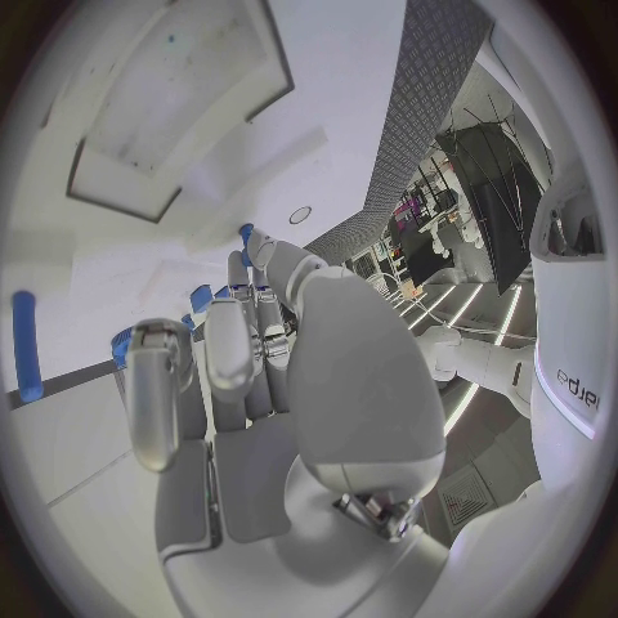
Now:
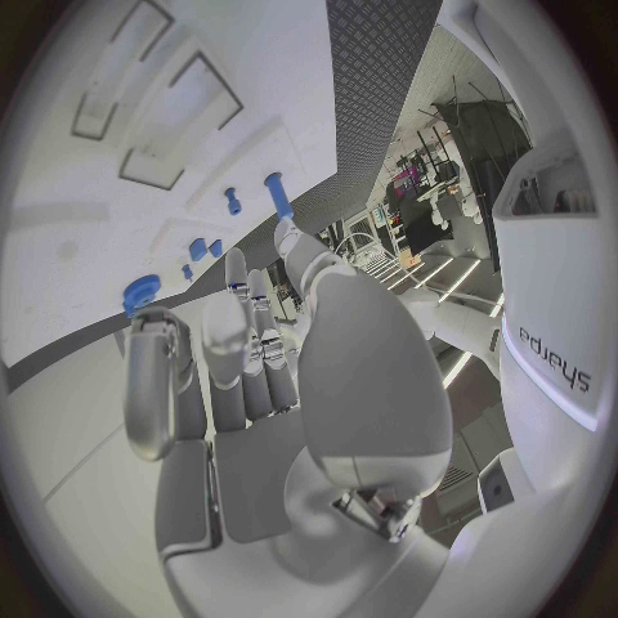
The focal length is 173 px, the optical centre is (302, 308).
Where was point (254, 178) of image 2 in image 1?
[276, 213]
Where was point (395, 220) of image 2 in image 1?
[397, 253]
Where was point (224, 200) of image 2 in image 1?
[237, 239]
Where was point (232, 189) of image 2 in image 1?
[248, 226]
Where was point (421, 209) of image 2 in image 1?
[422, 239]
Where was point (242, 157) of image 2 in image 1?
[267, 182]
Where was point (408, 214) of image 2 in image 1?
[410, 245]
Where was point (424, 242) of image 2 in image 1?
[426, 272]
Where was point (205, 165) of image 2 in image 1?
[214, 188]
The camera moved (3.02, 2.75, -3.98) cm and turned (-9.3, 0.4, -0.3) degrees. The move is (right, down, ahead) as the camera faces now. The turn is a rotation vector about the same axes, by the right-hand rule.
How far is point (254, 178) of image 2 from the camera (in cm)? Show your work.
Same point in image 1: (276, 213)
Lens distortion: too large to triangulate
Estimated depth ≈ 16.0 cm
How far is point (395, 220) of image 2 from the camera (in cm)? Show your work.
Same point in image 1: (397, 253)
Lens distortion: too large to triangulate
Estimated depth ≈ 278.8 cm
